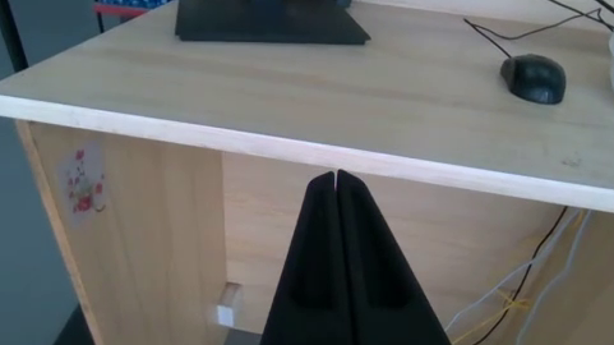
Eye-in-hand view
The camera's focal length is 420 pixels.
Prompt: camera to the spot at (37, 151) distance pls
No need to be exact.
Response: 35 centimeters

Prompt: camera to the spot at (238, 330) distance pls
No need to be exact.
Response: 120 centimeters

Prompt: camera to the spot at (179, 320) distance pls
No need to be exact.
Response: 75 centimeters

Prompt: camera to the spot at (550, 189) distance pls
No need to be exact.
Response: 30 centimeters

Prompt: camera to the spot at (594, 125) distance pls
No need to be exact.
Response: 38 centimeters

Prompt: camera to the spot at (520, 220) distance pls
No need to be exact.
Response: 88 centimeters

